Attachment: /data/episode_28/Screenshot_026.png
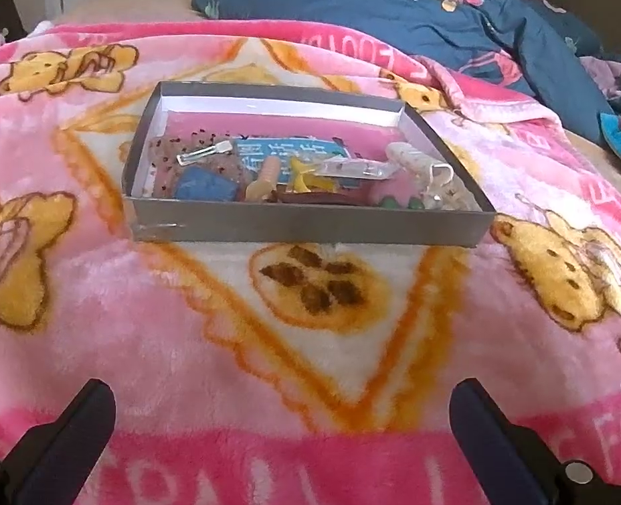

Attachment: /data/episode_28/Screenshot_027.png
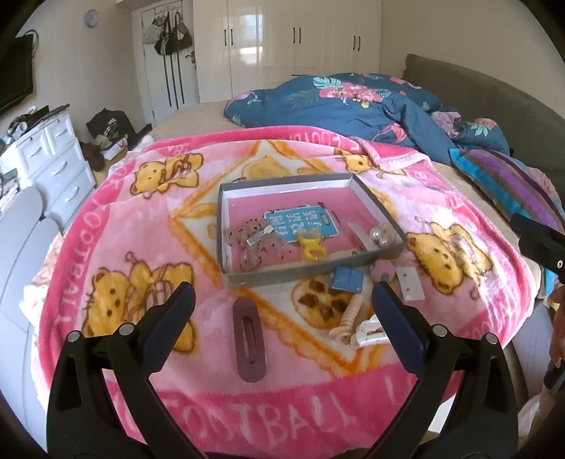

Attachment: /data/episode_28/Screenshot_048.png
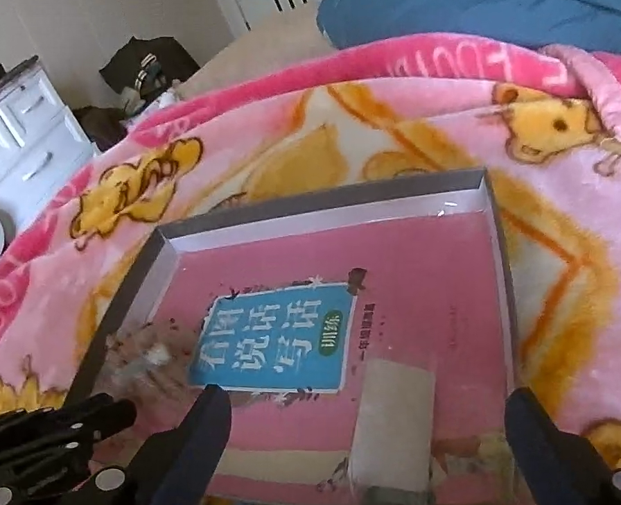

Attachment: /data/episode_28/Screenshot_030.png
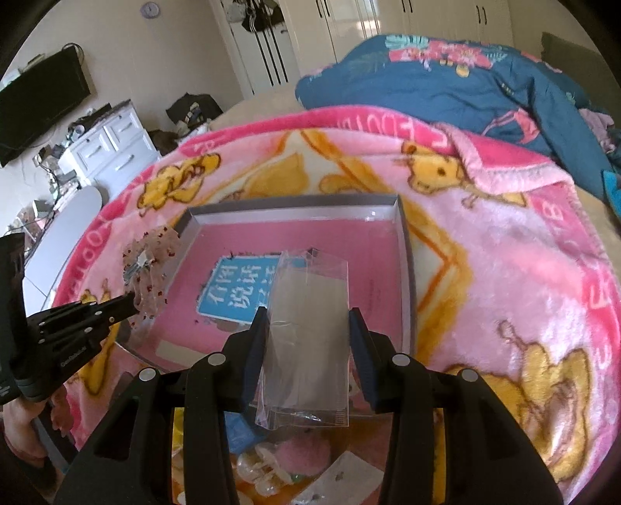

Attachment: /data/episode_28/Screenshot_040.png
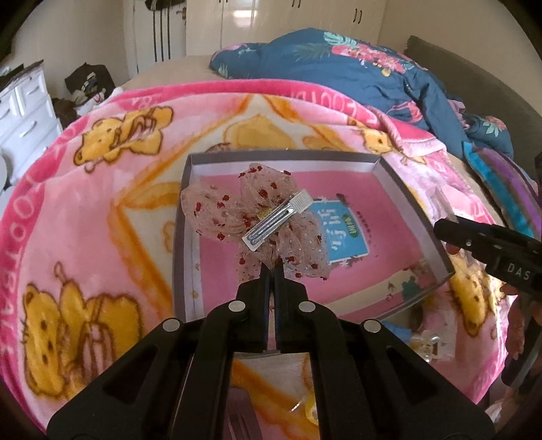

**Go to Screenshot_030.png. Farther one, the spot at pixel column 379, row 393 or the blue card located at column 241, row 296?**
the blue card located at column 241, row 296

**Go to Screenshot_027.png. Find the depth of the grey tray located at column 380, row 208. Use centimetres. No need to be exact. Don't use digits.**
forty centimetres

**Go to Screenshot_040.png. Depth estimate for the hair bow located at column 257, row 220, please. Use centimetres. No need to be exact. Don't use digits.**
twelve centimetres

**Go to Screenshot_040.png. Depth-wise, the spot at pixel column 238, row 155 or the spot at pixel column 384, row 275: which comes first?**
the spot at pixel column 384, row 275

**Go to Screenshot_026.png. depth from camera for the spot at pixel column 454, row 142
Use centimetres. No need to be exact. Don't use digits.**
fifty centimetres

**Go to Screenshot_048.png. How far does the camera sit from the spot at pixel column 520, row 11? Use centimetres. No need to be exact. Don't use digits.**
thirty-seven centimetres

